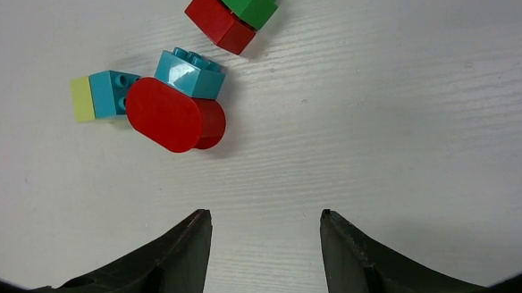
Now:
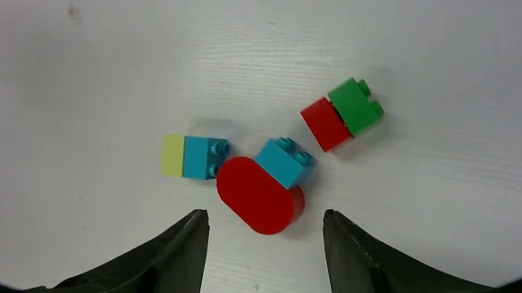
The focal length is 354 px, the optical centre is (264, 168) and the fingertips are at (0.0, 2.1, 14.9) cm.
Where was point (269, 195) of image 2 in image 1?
[177, 110]
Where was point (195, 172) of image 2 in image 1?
[106, 110]
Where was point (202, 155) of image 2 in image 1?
[108, 91]
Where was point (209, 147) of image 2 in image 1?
[113, 81]
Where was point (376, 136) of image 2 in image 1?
[277, 24]
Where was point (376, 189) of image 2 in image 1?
[290, 81]
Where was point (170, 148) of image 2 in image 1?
[78, 93]
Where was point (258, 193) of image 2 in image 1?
[166, 111]
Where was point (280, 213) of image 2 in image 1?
[190, 125]
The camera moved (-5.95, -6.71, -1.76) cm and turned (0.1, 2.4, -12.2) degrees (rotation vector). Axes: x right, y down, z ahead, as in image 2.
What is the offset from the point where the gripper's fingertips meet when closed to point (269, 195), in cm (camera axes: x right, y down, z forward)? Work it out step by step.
In image 1: (177, 110)
Lens distortion: small
Corrected for the turn = (177, 110) rotated by (-0.1, -2.4, 12.2) degrees = (176, 91)
Shift in y = 91 - 195 = -104 px
Pixels from centre = 91 - 168 = -77 px
Depth = (focal length * move down - pixels from centre * move ahead) / shift = (354 * (-6.71) - (-77) * (-1.76)) / (-104) = (-2375.34 - 135.52) / (-104) = -2510.86 / (-104) = 24.1 cm
Right of the camera = (x - centre x) * depth / focal length = (269 - 264) * 24.1 / 354 = 0.3 cm
Down from the camera = (y - centre y) * depth / focal length = (195 - 168) * 24.1 / 354 = 1.8 cm
From the fingertips = (right, down, depth) - fingertips = (0.3, 1.8, 24.1) - (0.0, 2.1, 14.9) = (0.3, -0.3, 9.2) cm
Would closing now pinch that exact spot? no
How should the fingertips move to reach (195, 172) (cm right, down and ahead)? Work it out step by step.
In image 1: (106, 110)
Lens distortion: small
Corrected for the turn = (106, 110) rotated by (-0.1, -2.4, 12.2) degrees = (104, 75)
Shift in y = 75 - 172 = -97 px
Pixels from centre = 75 - 168 = -93 px
Depth = (focal length * move down - pixels from centre * move ahead) / shift = (354 * (-6.71) - (-93) * (-1.76)) / (-97) = (-2375.34 - 163.68) / (-97) = -2539.02 / (-97) = 26.2 cm
Right of the camera = (x - centre x) * depth / focal length = (195 - 264) * 26.2 / 354 = -5.1 cm
Down from the camera = (y - centre y) * depth / focal length = (172 - 168) * 26.2 / 354 = 0.3 cm
From the fingertips = (right, down, depth) - fingertips = (-5.1, 0.3, 26.2) - (0.0, 2.1, 14.9) = (-5.1, -1.8, 11.3) cm
Would closing now pinch that exact spot? no
